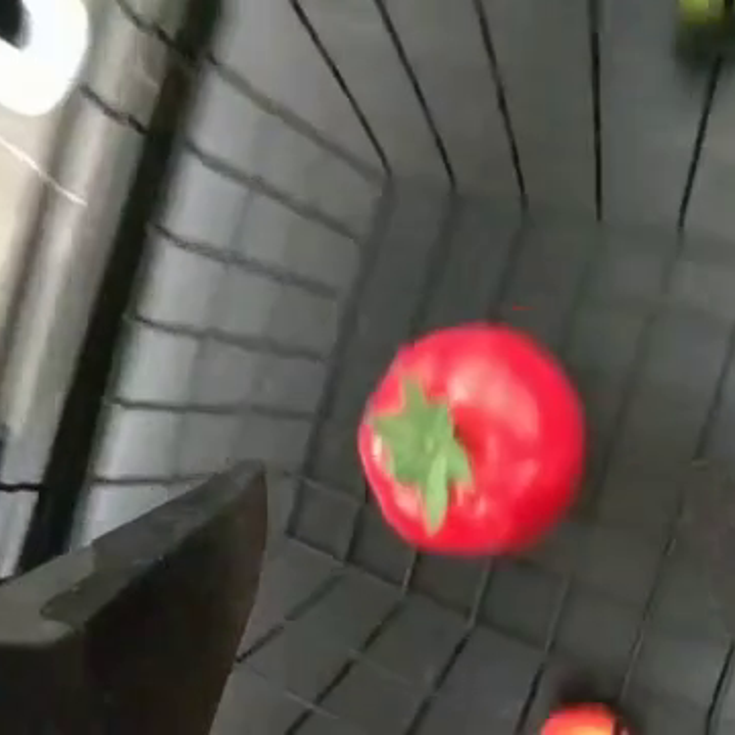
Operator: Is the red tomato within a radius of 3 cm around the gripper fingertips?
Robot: no
